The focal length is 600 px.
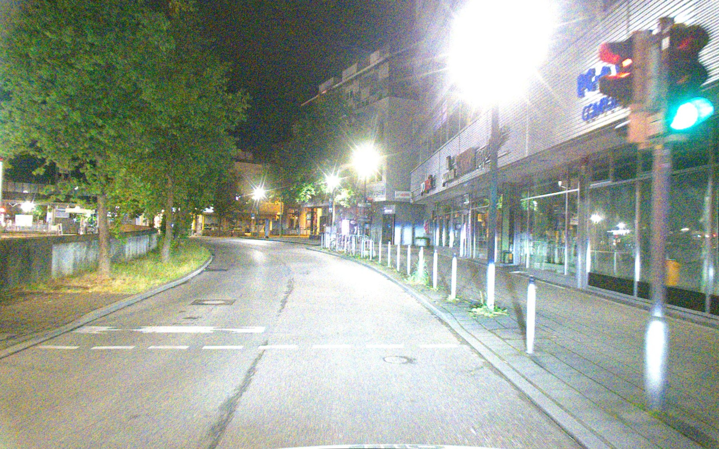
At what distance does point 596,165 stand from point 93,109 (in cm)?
1160

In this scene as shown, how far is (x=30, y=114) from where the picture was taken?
13.5 meters

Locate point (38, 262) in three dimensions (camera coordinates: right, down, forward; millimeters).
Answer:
(-7390, 905, 13655)

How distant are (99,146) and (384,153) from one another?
3442cm

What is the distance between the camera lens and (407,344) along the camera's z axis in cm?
799

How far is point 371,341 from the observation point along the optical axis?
323 inches

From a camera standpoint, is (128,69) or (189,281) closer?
(128,69)

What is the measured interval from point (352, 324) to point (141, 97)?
7850 mm

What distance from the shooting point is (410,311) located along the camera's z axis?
1105 centimetres

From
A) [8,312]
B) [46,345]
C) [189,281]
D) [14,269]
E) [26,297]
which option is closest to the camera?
[46,345]

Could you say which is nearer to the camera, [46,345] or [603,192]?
[46,345]

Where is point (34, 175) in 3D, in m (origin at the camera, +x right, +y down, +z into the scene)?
(-7.44, -0.97, 13.59)

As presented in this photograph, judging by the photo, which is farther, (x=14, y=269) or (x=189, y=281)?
(x=189, y=281)

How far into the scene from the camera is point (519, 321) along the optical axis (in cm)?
960

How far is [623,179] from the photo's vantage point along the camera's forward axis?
14.9 m

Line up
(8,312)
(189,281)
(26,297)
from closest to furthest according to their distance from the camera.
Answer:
(8,312) < (26,297) < (189,281)

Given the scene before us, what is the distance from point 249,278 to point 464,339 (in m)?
11.1

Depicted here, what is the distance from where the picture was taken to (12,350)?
7401 millimetres

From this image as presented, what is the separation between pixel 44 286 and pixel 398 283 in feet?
27.9

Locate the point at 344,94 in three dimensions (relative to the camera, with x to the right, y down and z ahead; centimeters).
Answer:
(-199, -1153, 5796)

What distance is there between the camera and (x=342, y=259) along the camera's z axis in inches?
1133

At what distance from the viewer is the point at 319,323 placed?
980 centimetres

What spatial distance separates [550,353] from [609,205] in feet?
24.7
